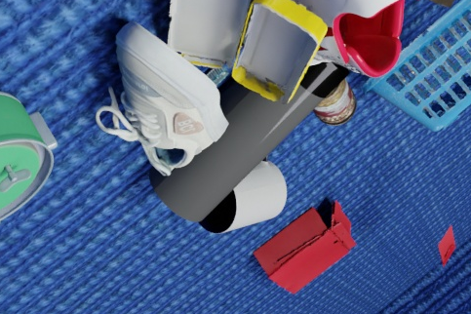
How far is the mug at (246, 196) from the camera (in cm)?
112.1
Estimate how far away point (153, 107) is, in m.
0.776
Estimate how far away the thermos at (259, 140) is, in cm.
97.0
